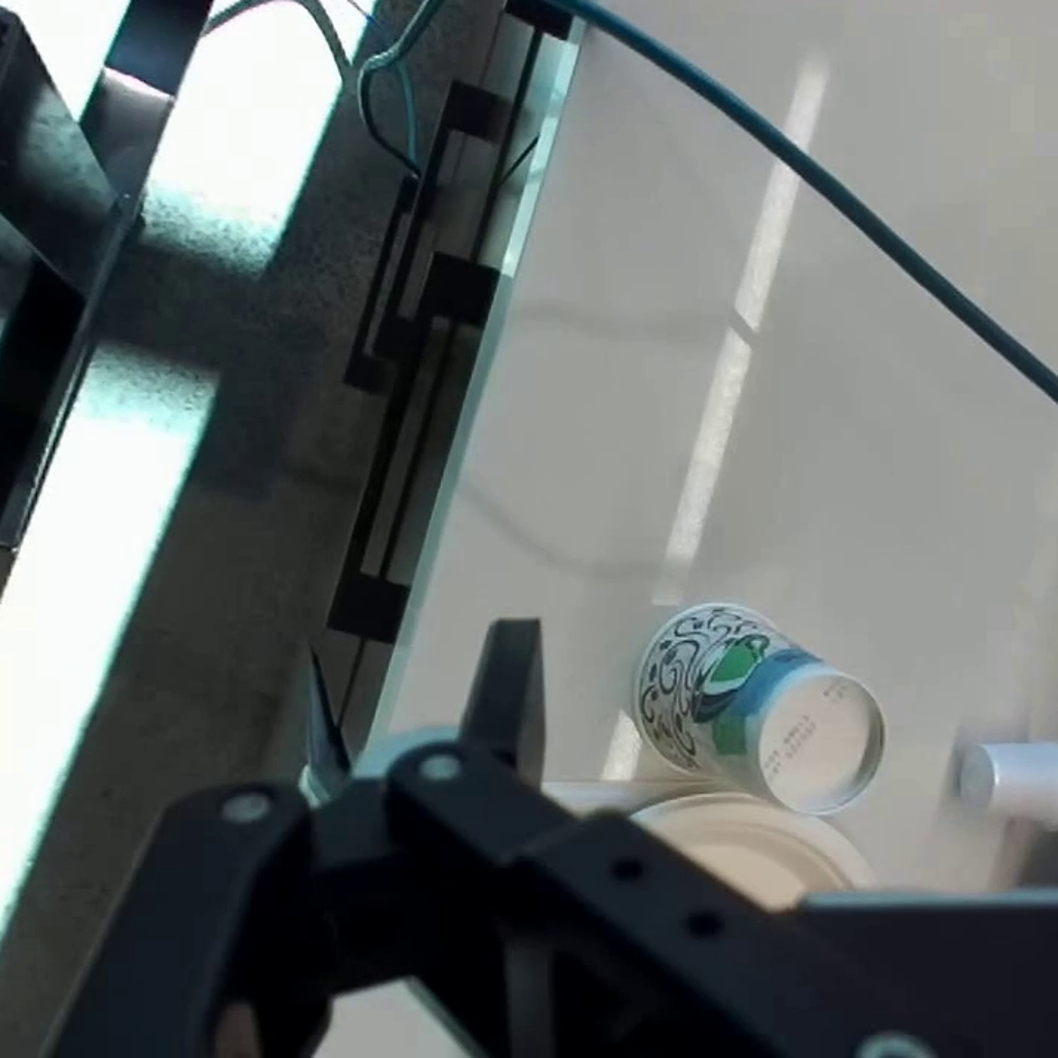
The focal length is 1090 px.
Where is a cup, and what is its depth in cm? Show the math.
Pixel: (753, 714)
Endpoints: (715, 778), (801, 649)
Size in the image = sqrt((801 - 715)**2 + (778 - 649)**2) = 155 px
Actual size ~ 6.8 cm
Depth = focal length * actual size / size in the image = 1090 * 6.8 / 155 = 47.8 cm
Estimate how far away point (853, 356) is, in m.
0.565
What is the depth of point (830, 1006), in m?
0.074
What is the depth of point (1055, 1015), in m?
0.083
